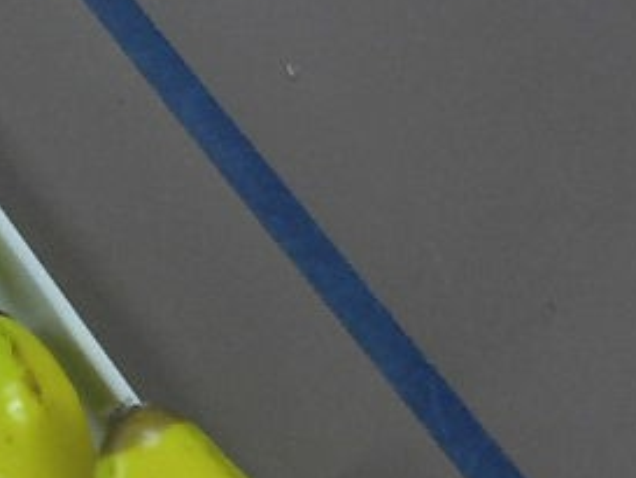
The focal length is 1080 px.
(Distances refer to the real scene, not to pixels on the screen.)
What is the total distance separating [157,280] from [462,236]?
2.68 inches

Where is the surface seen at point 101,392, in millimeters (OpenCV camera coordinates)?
(-44, 32, 220)

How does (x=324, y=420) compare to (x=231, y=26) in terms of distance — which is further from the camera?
(x=231, y=26)

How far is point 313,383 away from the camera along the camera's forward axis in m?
0.232

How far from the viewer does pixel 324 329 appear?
0.773ft

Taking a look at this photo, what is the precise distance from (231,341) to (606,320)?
81 mm

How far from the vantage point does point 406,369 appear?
23.5cm

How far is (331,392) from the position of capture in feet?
0.762

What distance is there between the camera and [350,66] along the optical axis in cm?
25.3

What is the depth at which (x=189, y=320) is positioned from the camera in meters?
0.234

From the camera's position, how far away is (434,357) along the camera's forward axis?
0.236 metres

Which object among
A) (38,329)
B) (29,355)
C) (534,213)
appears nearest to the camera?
(29,355)

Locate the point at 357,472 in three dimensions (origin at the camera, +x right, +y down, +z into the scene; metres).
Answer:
(0.008, 0.048, 0.228)

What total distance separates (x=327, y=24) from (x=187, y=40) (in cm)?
3.3

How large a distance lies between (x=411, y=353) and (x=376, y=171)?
0.136 feet

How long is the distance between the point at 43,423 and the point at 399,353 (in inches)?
3.17

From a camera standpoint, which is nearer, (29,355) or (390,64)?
(29,355)

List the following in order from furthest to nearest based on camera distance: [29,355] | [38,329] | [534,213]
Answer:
1. [534,213]
2. [38,329]
3. [29,355]

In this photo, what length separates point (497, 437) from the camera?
0.764 ft

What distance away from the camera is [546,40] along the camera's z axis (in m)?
0.258

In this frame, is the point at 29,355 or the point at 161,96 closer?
the point at 29,355

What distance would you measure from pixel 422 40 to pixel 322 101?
28 mm

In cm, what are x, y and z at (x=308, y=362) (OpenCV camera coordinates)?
(-0.2, 2.6, 23.3)
